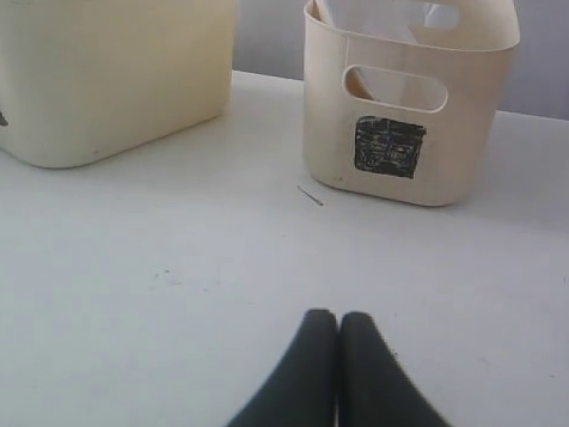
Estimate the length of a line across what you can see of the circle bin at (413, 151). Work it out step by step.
Physical size ≈ 16.1 cm
Opposite edges: (304, 74), (497, 101)
Size in pixels = sqrt((497 - 304)^2 + (101 - 74)^2) = 195 px
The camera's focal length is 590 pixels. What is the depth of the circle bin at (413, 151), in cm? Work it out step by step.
Distance from the camera = focal length * physical size / size in pixels = 590 * 16.1 / 195 = 48.7 cm
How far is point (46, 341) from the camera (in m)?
0.361
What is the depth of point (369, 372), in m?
0.086
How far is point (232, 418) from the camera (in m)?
0.324
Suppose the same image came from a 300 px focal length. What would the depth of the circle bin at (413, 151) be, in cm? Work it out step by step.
Distance from the camera = focal length * physical size / size in pixels = 300 * 16.1 / 195 = 24.8 cm
